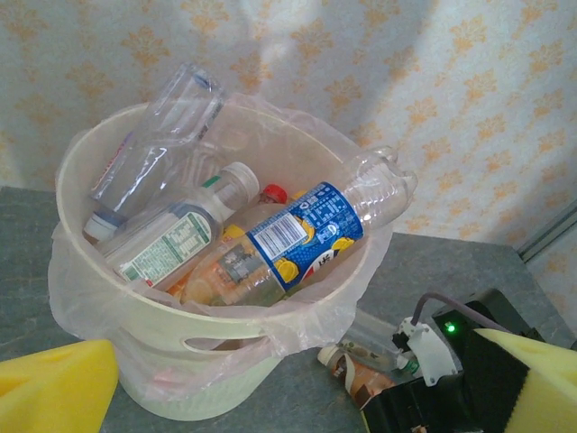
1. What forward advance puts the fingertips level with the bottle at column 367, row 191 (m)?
0.195
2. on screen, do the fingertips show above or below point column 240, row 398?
above
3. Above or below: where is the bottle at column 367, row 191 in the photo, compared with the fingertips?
above
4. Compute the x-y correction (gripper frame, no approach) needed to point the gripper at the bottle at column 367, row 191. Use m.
right: 0.062 and down: 0.033
